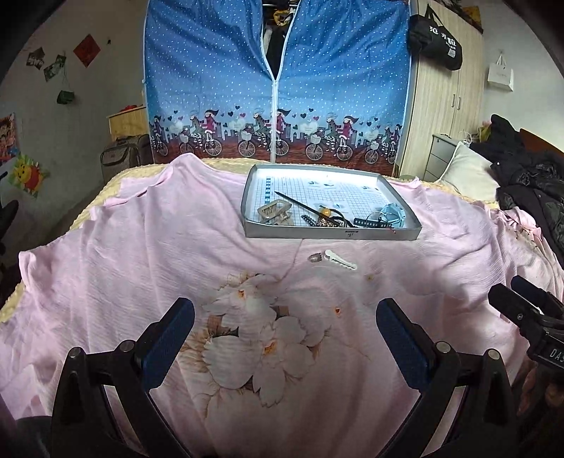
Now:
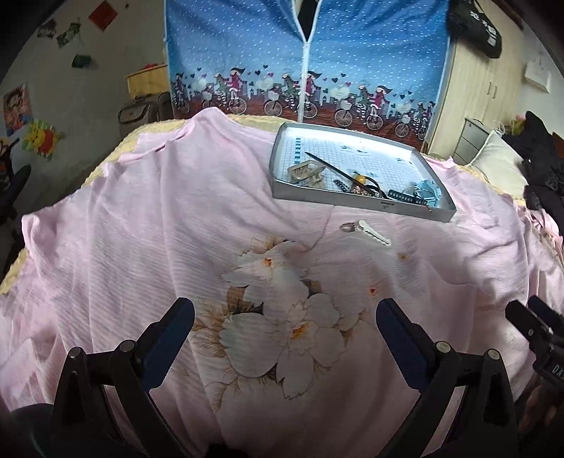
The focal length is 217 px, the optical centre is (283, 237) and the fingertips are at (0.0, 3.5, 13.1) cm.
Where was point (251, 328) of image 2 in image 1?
[229, 348]
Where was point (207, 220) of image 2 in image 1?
[187, 260]
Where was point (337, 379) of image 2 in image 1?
[308, 389]
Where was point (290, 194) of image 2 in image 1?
[261, 233]
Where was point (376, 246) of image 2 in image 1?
[342, 271]
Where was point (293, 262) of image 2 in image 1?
[265, 293]
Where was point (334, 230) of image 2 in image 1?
[303, 261]
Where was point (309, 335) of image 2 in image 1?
[278, 351]
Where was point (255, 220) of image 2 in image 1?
[230, 259]
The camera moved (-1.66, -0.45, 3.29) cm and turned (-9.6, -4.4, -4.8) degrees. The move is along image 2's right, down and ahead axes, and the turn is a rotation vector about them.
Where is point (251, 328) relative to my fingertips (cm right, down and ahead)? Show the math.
Same point in image 1: (229, 348)
Lens distortion: too large to triangulate
Depth by eye ≈ 14.9 cm
Right of the camera ≈ -2.3 cm
Down from the camera ≈ 6.7 cm
Offset = (right, down, depth) - fingertips = (-2.3, 6.7, 14.9) - (0.0, 3.5, 13.1) = (-2.3, 3.2, 1.8) cm
Between the fingers? no
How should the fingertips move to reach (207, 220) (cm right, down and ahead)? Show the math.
Same point in image 1: (187, 260)
Lens distortion: small
Without the rotation = (187, 260) rotated by (9.6, 4.4, 4.8) degrees = (206, 216)
Disparity in y = 216 - 220 = -4 px, too small to triangulate
Depth by eye ≈ 24.5 cm
Right of the camera ≈ -9.0 cm
Down from the camera ≈ -2.1 cm
Offset = (right, down, depth) - fingertips = (-9.0, -2.1, 24.5) - (0.0, 3.5, 13.1) = (-9.0, -5.6, 11.4) cm
Between the fingers? no
